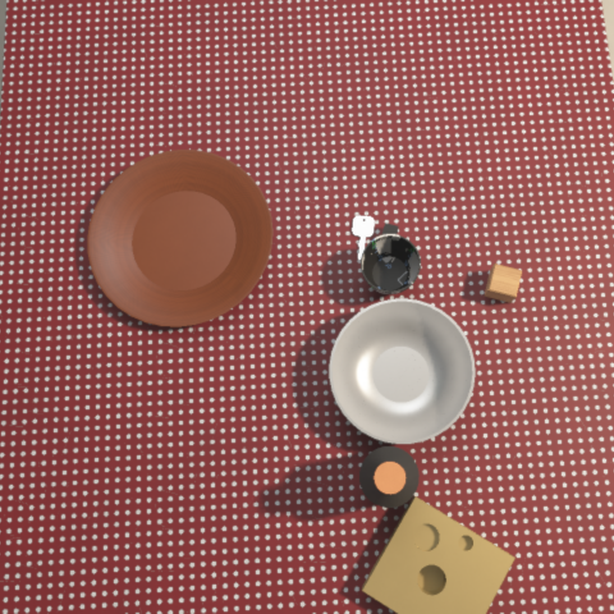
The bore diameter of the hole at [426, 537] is 2.8 cm.
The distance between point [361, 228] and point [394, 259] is 5.6 cm.
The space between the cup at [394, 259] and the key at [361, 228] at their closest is 1.4 cm.
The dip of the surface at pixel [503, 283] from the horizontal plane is 0 deg.
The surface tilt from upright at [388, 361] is 90 deg.
